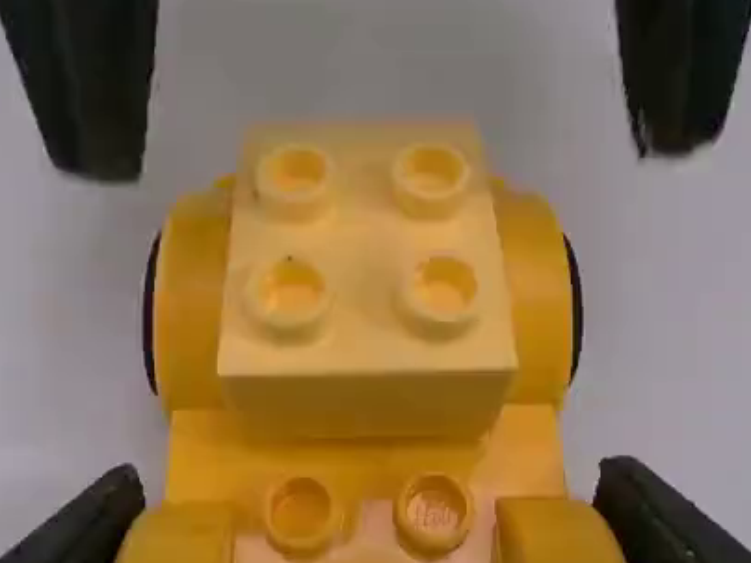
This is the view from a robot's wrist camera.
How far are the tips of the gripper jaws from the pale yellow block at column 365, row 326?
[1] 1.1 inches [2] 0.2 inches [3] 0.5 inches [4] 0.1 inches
1

